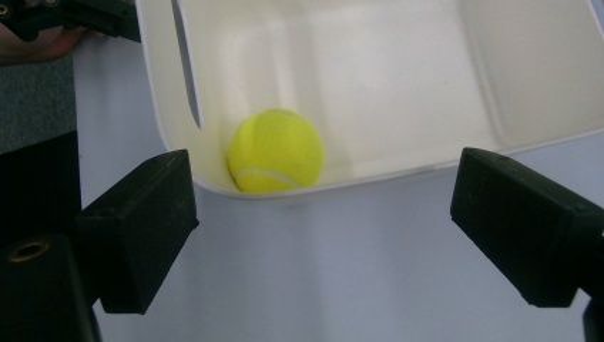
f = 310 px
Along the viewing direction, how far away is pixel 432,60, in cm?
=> 28.0 centimeters.
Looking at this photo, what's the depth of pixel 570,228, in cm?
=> 6.3 centimeters.
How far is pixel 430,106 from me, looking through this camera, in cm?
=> 27.2 centimeters.
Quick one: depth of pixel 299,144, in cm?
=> 20.8 centimeters.
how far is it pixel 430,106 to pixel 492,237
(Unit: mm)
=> 211 millimeters.
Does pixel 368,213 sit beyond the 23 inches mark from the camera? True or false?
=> False.
